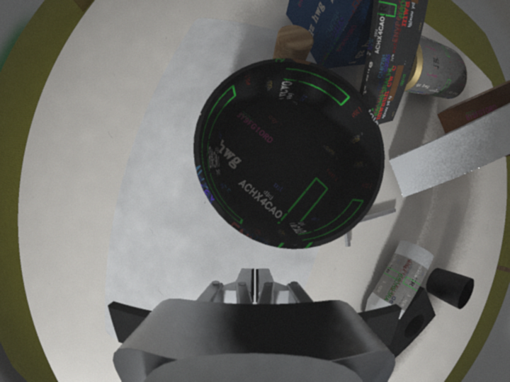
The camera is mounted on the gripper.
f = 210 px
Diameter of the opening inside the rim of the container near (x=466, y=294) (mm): 37 mm
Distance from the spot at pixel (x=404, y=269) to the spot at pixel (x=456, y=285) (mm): 96 mm
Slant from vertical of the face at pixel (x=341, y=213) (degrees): 6 deg
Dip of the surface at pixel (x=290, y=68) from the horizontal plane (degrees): 87 deg
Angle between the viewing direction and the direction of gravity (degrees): 3 deg
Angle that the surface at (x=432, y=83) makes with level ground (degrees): 67 deg
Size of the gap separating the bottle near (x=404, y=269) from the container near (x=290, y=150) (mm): 82 mm
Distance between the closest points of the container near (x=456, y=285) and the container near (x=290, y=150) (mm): 178 mm
